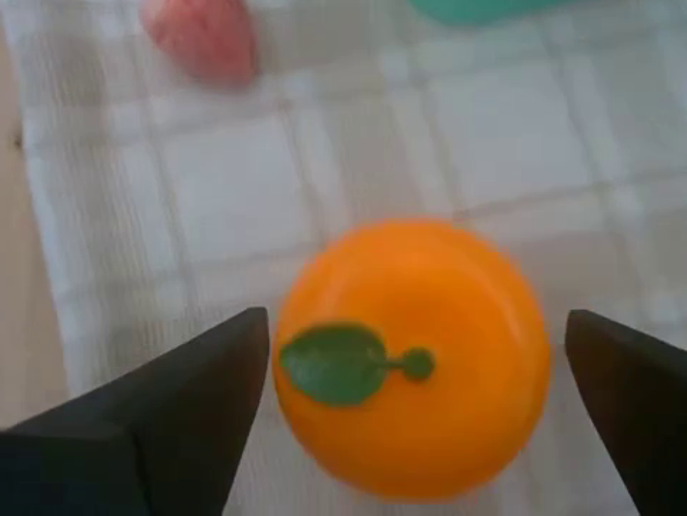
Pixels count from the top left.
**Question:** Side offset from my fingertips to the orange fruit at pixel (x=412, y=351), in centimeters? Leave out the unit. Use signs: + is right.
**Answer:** -0.6

